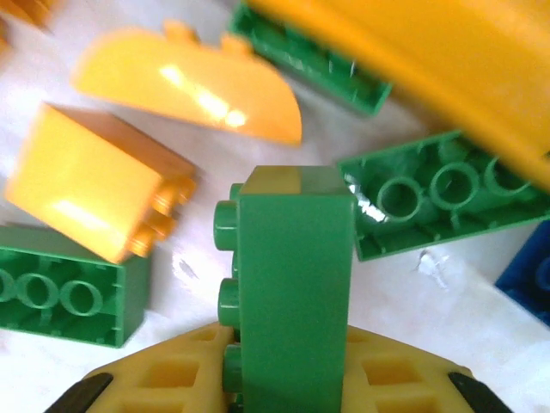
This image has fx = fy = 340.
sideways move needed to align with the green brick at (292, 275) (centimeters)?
Measured left/right from the fingertips, the green brick at (292, 275) sits 0.2 centimetres right.
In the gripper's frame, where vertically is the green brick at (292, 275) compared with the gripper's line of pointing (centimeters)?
In the end effector's frame, the green brick at (292, 275)'s up/down displacement from the approach line is 4.1 centimetres up.
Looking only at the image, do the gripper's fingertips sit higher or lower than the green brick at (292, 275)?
In the image, the gripper's fingertips appear lower than the green brick at (292, 275).
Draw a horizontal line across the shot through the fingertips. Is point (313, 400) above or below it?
In the shot, point (313, 400) is below the fingertips.
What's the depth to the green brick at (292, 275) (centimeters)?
The green brick at (292, 275) has a depth from the camera of 5.2 centimetres.
